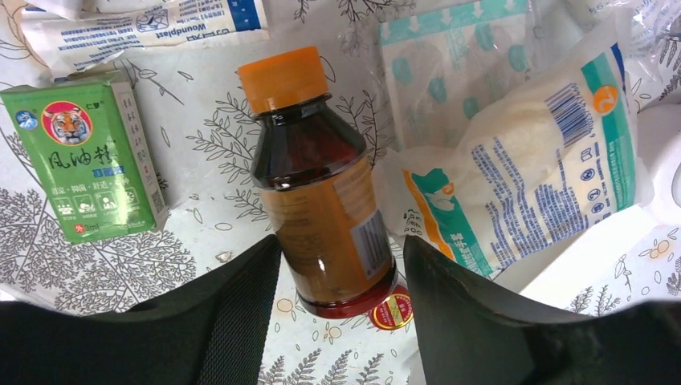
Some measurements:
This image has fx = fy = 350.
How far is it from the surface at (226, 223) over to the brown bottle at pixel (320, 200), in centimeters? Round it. 7
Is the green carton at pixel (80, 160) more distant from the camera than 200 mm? no
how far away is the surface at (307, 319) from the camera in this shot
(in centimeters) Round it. 19
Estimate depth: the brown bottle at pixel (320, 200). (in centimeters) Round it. 11
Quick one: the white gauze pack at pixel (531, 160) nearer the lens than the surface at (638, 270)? yes
